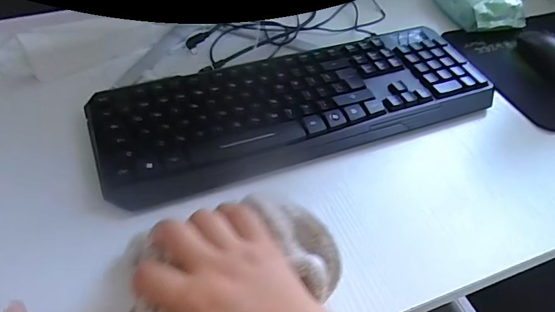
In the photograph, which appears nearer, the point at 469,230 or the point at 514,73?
the point at 469,230

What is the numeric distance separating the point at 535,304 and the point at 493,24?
2.581 ft

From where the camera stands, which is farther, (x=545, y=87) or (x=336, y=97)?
(x=545, y=87)

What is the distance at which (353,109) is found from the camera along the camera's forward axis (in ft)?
1.405

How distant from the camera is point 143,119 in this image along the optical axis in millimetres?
400

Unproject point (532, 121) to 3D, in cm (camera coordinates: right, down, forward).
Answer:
(28.9, -3.9, 46.8)

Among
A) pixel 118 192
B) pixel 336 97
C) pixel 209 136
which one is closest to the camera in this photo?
pixel 118 192

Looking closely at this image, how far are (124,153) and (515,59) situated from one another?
1.620 ft

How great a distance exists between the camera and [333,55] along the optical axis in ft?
1.588

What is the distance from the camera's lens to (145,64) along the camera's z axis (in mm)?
494

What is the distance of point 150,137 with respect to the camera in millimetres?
386

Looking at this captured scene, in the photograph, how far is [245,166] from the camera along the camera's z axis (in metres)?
0.393

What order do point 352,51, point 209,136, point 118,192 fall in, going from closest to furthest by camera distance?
1. point 118,192
2. point 209,136
3. point 352,51

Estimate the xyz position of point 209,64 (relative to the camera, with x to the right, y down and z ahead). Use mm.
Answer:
(-84, -112, 505)

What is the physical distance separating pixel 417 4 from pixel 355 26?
11.9cm

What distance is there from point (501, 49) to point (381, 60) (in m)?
0.194

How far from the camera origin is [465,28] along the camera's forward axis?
0.569m

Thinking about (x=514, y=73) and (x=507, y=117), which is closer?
(x=507, y=117)

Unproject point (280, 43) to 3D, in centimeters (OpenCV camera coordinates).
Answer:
(0.4, -14.6, 53.0)

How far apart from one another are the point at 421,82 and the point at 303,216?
24.4 centimetres

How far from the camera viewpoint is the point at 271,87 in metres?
0.442

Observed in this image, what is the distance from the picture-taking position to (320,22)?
22.91 inches

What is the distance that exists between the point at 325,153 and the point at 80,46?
0.302m
